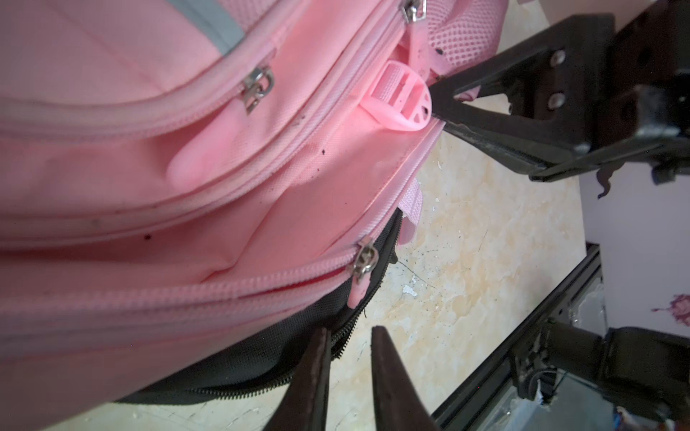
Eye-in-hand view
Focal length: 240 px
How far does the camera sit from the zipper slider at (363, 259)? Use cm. ~10.0 cm.
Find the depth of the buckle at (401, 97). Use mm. ~127 mm.
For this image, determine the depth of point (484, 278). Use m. ~0.313 m.
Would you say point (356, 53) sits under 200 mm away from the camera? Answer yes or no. Yes.
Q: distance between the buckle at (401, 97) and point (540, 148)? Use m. ~0.075 m.
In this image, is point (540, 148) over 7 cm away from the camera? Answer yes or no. Yes.
